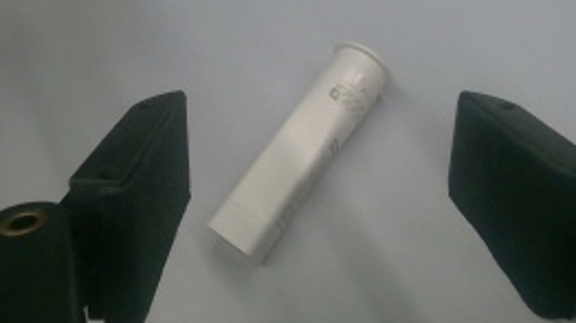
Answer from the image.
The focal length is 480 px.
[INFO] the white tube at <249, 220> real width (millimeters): 22
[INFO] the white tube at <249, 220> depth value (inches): 6
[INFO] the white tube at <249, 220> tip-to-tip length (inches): 3
